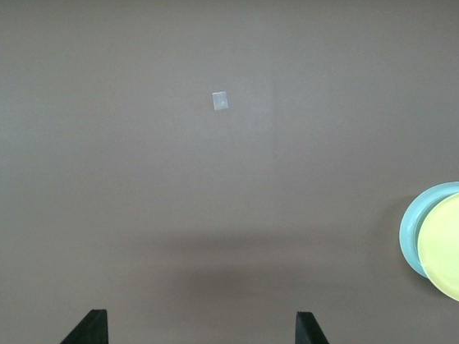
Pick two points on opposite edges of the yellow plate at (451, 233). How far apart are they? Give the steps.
Actual size ~ 14.8 cm
Opposite edges: (449, 196), (449, 296)
Size in pixels = 296 - 196 = 100 px
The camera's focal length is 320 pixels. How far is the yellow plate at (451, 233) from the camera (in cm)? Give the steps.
Distance = focal length * actual size / size in pixels = 320 * 14.8 / 100 = 47.4 cm
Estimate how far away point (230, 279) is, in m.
0.59
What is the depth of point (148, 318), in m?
0.61
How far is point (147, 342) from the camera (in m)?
0.62
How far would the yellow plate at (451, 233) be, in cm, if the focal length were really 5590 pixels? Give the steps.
Distance = focal length * actual size / size in pixels = 5590 * 14.8 / 100 = 827.3 cm
